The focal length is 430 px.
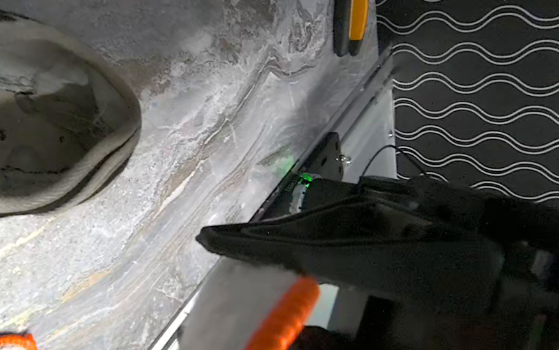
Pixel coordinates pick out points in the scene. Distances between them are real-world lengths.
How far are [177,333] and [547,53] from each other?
0.547 m

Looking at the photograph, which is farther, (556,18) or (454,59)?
(454,59)

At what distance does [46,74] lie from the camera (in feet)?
0.660

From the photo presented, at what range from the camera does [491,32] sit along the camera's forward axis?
651 millimetres

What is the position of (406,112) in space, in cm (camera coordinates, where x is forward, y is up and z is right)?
(76.5, 8.9, 18.3)

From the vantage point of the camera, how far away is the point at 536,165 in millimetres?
724

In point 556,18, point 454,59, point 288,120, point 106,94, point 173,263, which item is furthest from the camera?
point 454,59

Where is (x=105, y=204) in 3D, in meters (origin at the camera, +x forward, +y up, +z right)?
(0.284, -0.019, -0.124)

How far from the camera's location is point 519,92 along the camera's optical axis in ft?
2.226

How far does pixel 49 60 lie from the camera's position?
18.7 cm

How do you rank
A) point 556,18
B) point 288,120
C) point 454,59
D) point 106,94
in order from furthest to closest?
point 454,59 → point 556,18 → point 288,120 → point 106,94

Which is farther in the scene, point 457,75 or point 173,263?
point 457,75

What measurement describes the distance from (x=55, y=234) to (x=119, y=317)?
0.092 metres

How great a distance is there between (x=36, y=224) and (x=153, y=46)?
0.146 metres

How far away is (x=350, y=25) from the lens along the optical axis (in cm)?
54.3

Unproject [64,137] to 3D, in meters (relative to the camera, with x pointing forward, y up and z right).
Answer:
(0.226, 0.021, -0.124)

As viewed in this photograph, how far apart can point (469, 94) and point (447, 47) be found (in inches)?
2.84

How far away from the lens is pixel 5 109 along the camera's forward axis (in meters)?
0.196

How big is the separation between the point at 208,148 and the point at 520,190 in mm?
551

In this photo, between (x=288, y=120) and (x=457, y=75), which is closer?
(x=288, y=120)

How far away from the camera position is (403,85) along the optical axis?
2.437 ft

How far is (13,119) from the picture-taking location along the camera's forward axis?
20.0 cm

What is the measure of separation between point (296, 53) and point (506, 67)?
32.5 cm
